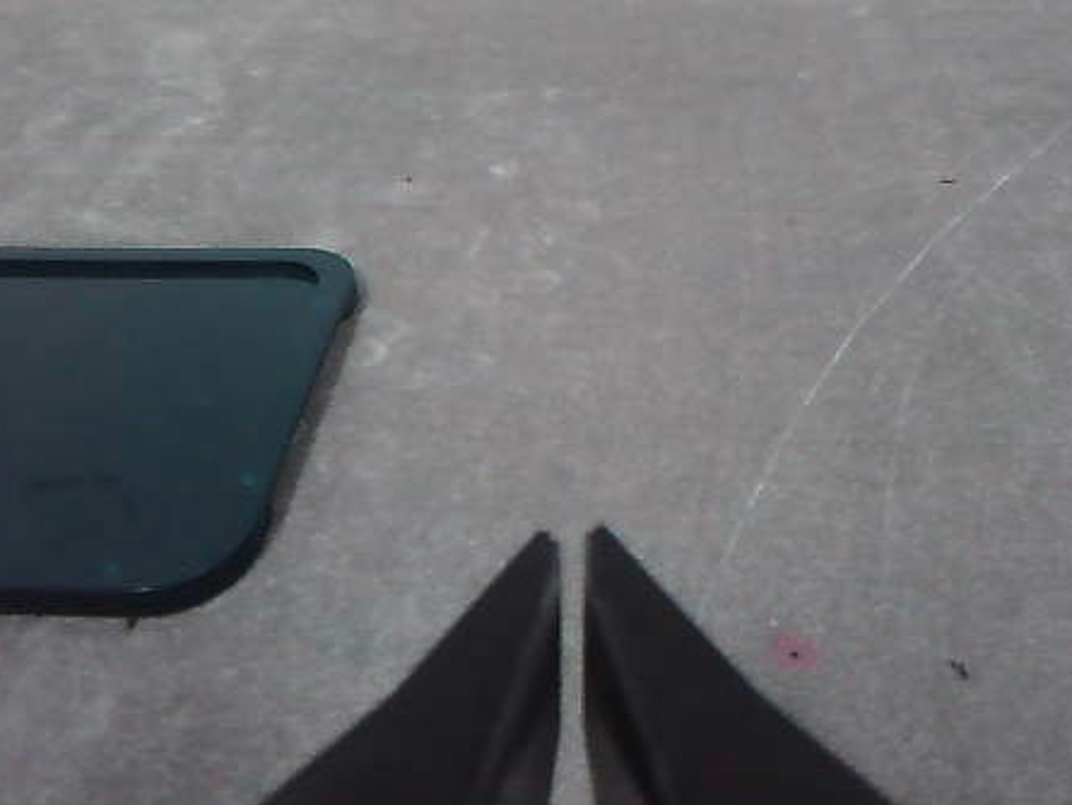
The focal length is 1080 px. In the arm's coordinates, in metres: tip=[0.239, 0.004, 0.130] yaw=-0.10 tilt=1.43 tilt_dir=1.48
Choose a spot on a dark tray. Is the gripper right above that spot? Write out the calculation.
Dark tray: at (20, 430)
Going straight down, the gripper lands: below the image
Gap right in the image ≈ -0.166 m
Gap up in the image ≈ 0.167 m
Image right, in the arm's axes = (cos(yaw), sin(yaw)) = (cos(-0.10), sin(-0.10)) = (0.995, -0.100)
Image up, in the arm's axes = (-sin(yaw), cos(yaw)) = (0.100, 0.995)
Move = gap right × image right + gap up × image up = -0.166 × (0.995, -0.100) + 0.167 × (0.100, 0.995) = (-0.148, 0.183) m
New position = tip + move = (0.239, 0.004) + (-0.148, 0.183) = (0.091, 0.187) m
Length of the move = √((-0.148)² + 0.183²) = 0.235 m
Lined up (within 0.02 m)? 0.235 ≥ 0.02, so no
